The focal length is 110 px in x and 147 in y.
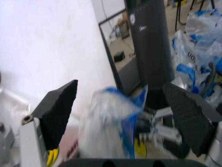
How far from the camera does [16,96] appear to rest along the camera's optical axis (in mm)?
327

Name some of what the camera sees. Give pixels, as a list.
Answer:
- bag (108, 121)

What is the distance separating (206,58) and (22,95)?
1013 millimetres

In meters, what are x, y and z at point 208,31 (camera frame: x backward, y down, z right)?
(-0.794, -0.285, 0.695)

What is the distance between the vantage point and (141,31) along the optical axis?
26.32 inches

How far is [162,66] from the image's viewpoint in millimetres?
708

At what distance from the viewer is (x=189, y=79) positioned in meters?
0.703

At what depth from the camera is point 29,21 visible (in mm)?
371

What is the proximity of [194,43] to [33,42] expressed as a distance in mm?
1041

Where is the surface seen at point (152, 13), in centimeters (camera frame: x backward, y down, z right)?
(-61.0, -28.9, 22.8)

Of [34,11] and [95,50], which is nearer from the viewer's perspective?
[34,11]

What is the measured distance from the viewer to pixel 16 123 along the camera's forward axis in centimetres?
33.2

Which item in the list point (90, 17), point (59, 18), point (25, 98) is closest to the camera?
point (25, 98)

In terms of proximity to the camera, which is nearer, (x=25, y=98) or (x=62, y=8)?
(x=25, y=98)

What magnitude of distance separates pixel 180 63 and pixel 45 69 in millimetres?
809

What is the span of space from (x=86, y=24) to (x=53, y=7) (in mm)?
171

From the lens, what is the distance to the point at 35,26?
386mm

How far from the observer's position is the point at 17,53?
34.5 cm
